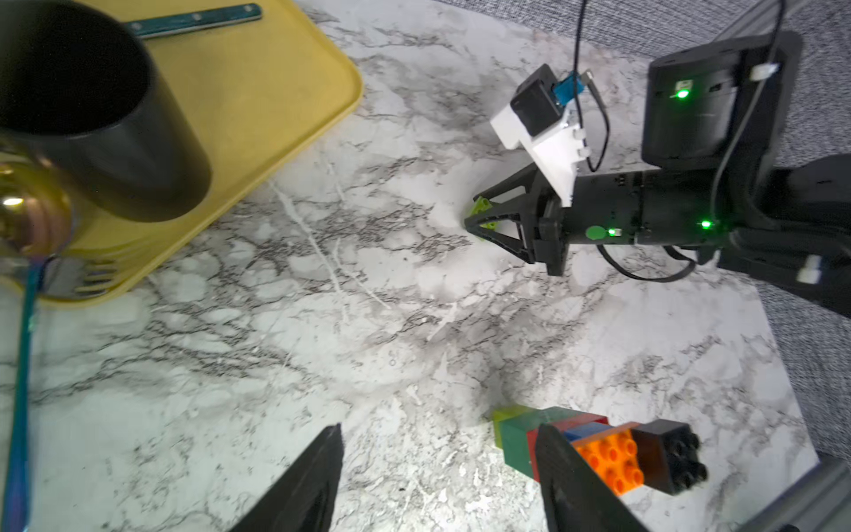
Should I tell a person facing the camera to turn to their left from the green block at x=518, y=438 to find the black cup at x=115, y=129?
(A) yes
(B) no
(B) no
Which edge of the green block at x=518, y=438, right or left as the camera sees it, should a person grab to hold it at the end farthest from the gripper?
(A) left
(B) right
(B) right
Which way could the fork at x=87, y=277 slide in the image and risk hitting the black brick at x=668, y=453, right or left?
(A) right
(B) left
(A) right
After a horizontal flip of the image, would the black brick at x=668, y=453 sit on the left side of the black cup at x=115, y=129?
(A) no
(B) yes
(B) yes
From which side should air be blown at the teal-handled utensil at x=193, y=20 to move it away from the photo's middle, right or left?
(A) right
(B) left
(A) right
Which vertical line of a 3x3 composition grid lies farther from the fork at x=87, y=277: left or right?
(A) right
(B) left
(A) right
